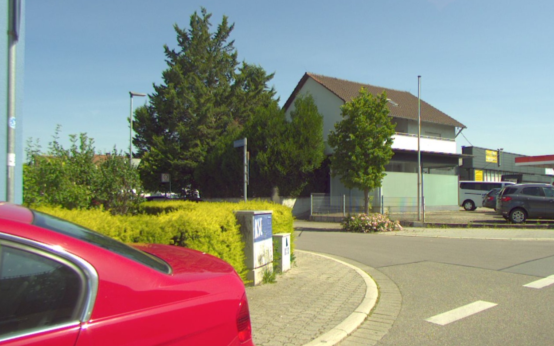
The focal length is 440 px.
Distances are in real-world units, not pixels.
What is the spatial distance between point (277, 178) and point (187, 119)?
13.4 meters

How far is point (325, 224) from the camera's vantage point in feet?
69.5

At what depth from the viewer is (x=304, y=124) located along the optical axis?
27.8m

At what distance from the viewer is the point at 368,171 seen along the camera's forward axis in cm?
1836

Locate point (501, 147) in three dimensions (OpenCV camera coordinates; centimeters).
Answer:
(2569, -286, 5051)

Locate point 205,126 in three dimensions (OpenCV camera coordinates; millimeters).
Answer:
(-5443, -3371, 33381)

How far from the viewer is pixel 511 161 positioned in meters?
52.5

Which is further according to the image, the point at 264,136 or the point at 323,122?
the point at 323,122

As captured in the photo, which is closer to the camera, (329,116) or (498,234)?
(498,234)

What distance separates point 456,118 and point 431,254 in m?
28.6

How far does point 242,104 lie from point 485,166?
28.2 metres

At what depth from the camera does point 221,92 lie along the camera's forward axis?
34988 millimetres

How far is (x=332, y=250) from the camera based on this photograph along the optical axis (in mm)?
11063

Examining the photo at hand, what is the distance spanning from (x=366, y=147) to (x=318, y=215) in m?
6.91

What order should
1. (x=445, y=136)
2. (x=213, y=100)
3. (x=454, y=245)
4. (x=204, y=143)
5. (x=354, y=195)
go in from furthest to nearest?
1. (x=204, y=143)
2. (x=213, y=100)
3. (x=445, y=136)
4. (x=354, y=195)
5. (x=454, y=245)

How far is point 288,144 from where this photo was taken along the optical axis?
2692 cm

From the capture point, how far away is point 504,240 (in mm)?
13870

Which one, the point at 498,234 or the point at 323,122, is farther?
the point at 323,122

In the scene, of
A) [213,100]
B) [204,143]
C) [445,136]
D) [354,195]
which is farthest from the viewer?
[204,143]

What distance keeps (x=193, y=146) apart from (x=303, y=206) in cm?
1114

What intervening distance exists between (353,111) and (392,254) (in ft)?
29.5

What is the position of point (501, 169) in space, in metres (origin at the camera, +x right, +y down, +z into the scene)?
(26.05, -0.35, 51.12)

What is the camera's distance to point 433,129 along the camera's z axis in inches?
1376
